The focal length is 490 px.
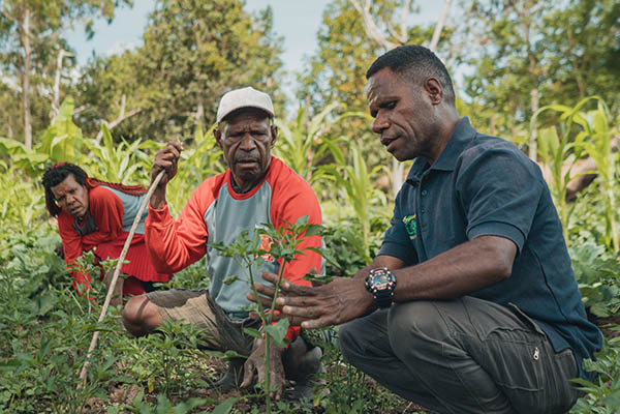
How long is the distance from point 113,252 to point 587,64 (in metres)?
19.6

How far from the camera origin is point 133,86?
861 inches

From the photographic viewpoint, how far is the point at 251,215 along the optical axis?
2301mm

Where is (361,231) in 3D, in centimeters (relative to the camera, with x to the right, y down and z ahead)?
(48, 23, 463)

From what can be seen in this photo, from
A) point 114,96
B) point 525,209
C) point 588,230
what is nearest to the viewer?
point 525,209

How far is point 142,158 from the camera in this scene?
5.27 meters

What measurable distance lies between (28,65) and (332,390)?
63.5 feet

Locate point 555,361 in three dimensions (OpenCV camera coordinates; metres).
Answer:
(0.74, 0.46, 1.48)

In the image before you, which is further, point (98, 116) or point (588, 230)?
point (98, 116)

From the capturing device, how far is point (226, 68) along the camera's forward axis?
21.2m

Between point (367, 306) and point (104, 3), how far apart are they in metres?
19.3

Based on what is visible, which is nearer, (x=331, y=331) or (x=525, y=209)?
(x=525, y=209)

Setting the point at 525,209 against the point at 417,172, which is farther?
the point at 417,172

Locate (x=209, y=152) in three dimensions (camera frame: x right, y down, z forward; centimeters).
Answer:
(-100, -54, 491)

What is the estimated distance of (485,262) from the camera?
1.34 m

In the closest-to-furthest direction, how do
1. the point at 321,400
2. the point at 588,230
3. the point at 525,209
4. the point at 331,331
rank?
the point at 525,209 → the point at 321,400 → the point at 331,331 → the point at 588,230

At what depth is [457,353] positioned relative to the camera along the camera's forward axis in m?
1.45

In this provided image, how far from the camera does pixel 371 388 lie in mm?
2020

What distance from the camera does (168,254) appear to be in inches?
90.8

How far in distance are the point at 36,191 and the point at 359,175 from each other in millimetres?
4506

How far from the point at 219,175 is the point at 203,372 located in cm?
98

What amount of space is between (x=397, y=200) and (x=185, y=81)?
832 inches

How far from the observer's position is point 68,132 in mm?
5312
